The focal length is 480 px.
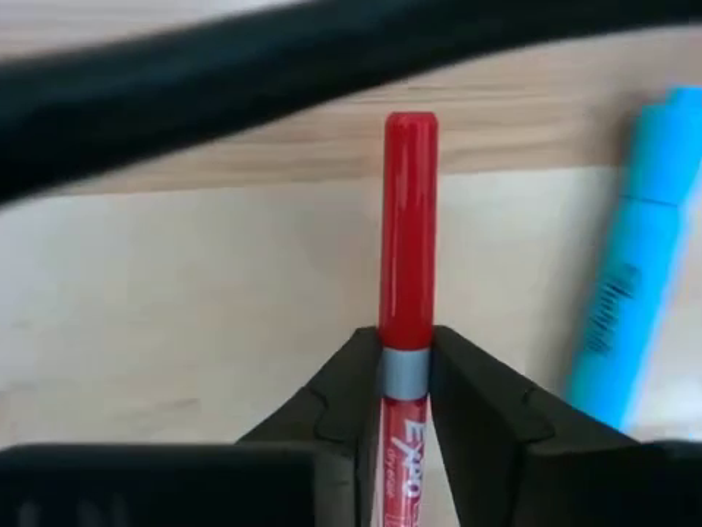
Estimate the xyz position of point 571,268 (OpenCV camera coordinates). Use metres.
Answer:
(0.062, 0.001, 0.132)

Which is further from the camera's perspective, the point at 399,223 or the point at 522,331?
the point at 522,331

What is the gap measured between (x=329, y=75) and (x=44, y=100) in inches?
2.30

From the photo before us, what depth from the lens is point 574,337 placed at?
0.138 meters

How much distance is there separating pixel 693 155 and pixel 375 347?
0.094 m

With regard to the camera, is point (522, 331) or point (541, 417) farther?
point (522, 331)

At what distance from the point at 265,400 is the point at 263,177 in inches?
2.24

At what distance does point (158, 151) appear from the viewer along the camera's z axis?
0.339 feet

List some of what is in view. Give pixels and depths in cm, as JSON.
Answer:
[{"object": "light blue highlighter", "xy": [632, 251], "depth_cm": 12.1}, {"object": "red cap", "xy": [408, 233], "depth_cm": 9.0}]

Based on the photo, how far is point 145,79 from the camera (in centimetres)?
9.9

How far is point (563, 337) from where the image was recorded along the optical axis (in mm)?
137

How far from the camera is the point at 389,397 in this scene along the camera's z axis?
0.315ft

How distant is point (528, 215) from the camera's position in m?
0.125

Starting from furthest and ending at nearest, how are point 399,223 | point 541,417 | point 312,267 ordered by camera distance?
point 312,267 → point 399,223 → point 541,417

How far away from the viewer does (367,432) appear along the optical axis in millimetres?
68

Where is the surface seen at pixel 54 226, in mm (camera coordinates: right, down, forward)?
(-64, -8, 103)

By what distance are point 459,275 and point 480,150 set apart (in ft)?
0.107

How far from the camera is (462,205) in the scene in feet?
0.395
